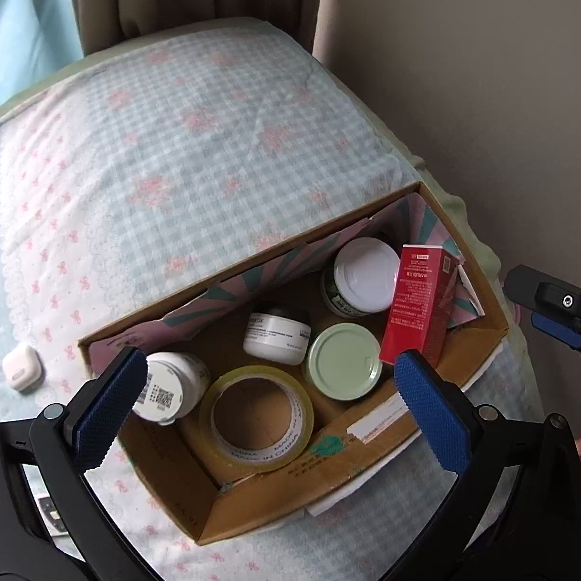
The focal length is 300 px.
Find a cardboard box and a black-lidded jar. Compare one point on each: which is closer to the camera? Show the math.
Cardboard box: pixel (368, 476), depth ≈ 16.4 cm
Black-lidded jar: pixel (278, 333), depth ≈ 23.1 cm
Comparison: 16.4 < 23.1
Closer to the camera: cardboard box
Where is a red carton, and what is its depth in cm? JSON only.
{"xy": [418, 310], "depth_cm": 21.8}
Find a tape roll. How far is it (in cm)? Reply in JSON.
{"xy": [256, 418], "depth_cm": 25.3}
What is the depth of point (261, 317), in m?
0.240
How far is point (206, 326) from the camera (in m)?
0.273
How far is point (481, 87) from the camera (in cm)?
33.7
